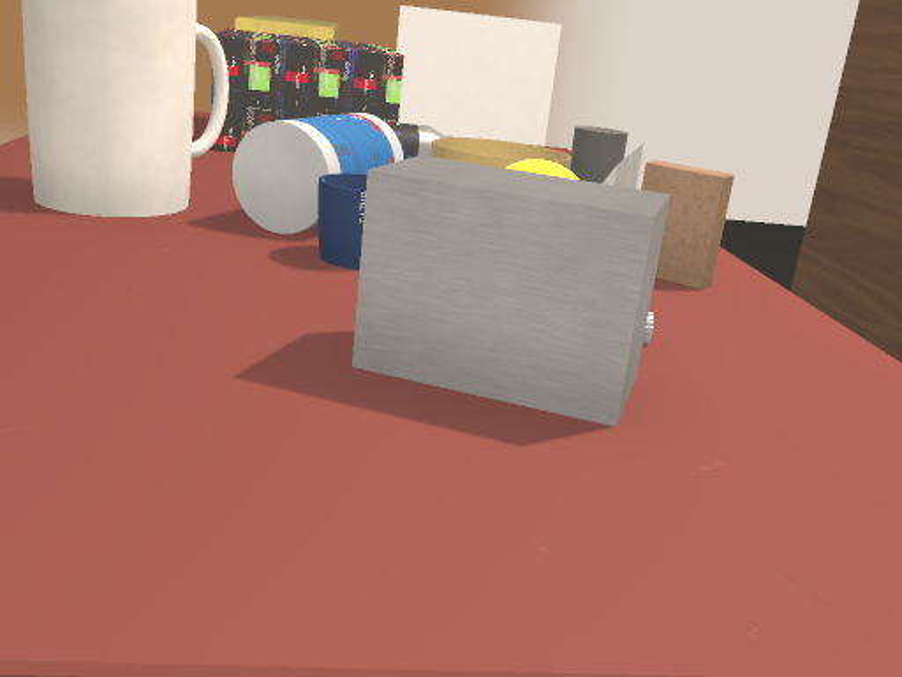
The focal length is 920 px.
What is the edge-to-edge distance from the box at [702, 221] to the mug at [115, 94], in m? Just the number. 0.282
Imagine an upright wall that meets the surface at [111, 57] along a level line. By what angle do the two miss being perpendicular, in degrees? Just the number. 89
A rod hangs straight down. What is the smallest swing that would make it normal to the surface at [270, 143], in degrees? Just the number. 90
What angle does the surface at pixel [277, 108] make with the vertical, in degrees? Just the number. 0
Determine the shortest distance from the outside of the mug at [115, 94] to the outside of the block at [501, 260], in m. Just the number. 0.231
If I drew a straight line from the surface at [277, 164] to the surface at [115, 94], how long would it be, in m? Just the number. 0.099
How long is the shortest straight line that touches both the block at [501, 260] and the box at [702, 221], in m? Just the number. 0.173
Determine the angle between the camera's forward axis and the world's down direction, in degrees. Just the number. 71
